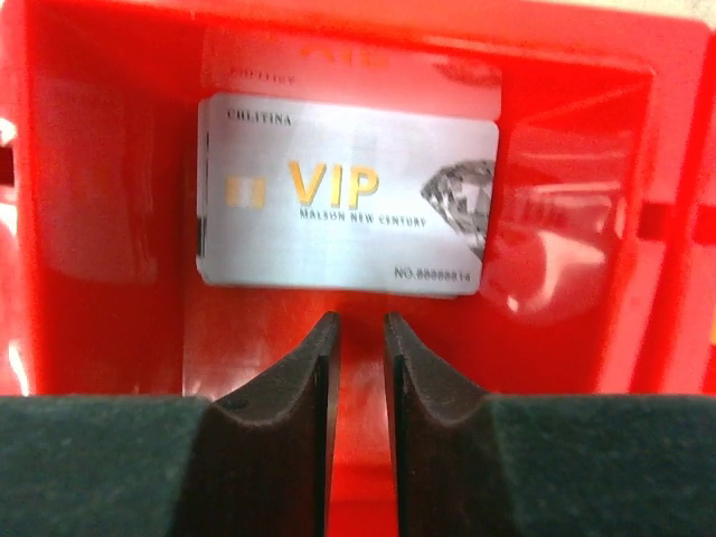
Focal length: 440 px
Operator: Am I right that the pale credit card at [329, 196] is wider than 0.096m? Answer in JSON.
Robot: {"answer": false}
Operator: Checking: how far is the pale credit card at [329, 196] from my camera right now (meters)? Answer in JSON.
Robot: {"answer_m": 0.131}
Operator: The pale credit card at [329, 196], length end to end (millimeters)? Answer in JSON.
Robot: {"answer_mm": 88}
